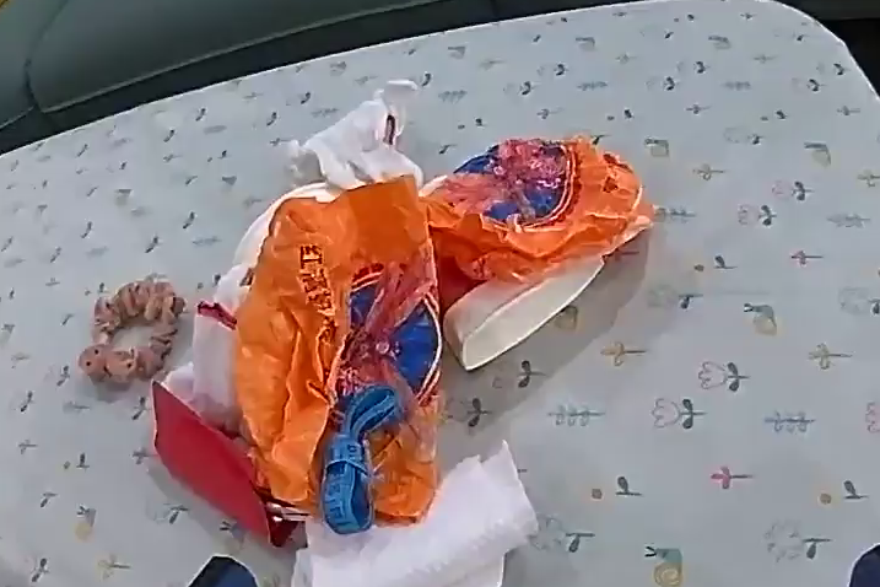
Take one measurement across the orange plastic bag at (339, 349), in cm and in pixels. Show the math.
True span ≈ 8.9 cm
Endpoints: (236, 349), (440, 349)
Span in pixels = 440 - 236 = 204 px
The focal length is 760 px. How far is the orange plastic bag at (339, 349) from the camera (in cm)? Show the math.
Depth = focal length * true span / span in pixels = 760 * 8.9 / 204 = 33.2 cm
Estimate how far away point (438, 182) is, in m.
0.366
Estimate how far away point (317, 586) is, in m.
0.278
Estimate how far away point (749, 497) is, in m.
0.305
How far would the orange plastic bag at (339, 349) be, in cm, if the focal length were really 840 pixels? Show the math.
Depth = focal length * true span / span in pixels = 840 * 8.9 / 204 = 36.6 cm
